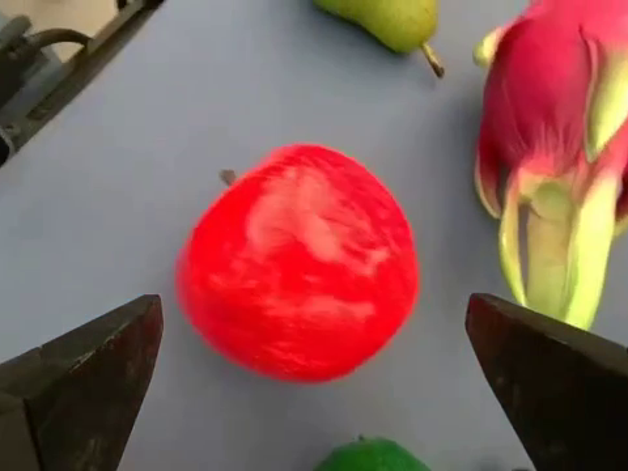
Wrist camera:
<question>gap between jaw tips and the pink dragon fruit (inches)? No need to be exact.</question>
<answer>about 5 in</answer>
